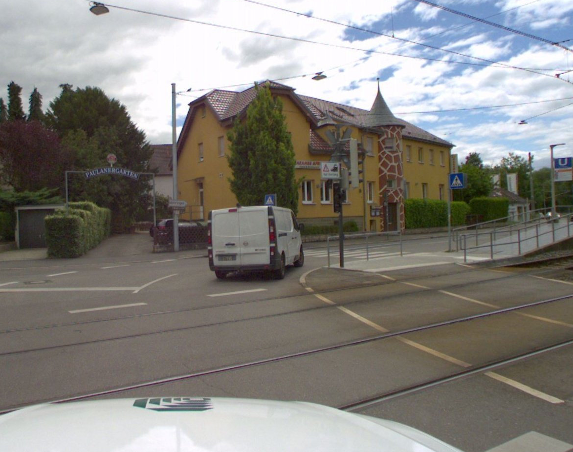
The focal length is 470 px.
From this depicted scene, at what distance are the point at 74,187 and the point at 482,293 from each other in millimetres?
27468

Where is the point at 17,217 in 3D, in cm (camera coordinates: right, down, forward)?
(-1494, -43, 2374)

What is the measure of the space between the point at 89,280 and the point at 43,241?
14226 mm

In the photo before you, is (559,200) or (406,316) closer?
(406,316)

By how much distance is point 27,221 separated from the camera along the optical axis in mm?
24067

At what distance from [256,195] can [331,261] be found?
10862 millimetres

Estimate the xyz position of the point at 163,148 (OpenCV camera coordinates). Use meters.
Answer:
(-17.45, -10.88, 64.43)

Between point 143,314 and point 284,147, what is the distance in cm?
2119

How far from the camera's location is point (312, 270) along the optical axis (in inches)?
563

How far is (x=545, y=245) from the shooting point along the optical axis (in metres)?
21.4

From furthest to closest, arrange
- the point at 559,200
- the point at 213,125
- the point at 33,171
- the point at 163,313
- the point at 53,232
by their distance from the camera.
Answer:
1. the point at 213,125
2. the point at 559,200
3. the point at 33,171
4. the point at 53,232
5. the point at 163,313

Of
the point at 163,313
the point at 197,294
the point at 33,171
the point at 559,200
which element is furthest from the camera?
the point at 559,200

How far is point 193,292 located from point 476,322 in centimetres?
534

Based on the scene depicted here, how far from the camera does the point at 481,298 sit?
31.9ft

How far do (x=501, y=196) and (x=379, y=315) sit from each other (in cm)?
5387

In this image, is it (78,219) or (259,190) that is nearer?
(78,219)

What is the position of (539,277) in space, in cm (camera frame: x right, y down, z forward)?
(554, 116, 1281)

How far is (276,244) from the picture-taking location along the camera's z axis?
1241cm

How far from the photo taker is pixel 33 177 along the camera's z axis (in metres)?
25.3

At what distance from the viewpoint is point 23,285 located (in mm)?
11592

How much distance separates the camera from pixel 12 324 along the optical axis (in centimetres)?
673

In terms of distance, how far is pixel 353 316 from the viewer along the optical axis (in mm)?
7844

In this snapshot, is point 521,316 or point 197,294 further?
point 197,294
